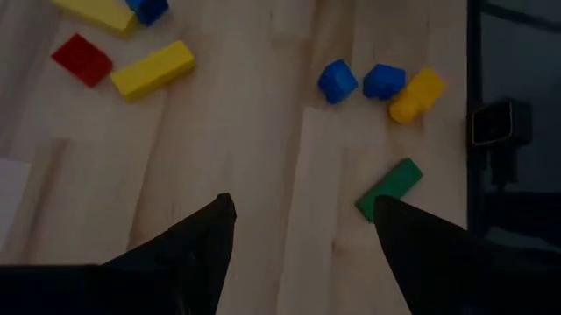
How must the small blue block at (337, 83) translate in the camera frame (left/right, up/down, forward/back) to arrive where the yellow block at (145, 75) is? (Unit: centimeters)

left 18.1 centimeters / up 0.3 centimeters / back 1.6 centimeters

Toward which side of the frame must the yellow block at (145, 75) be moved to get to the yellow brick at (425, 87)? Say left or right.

right

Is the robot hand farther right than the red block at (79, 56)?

yep

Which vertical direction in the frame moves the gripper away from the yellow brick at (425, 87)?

down

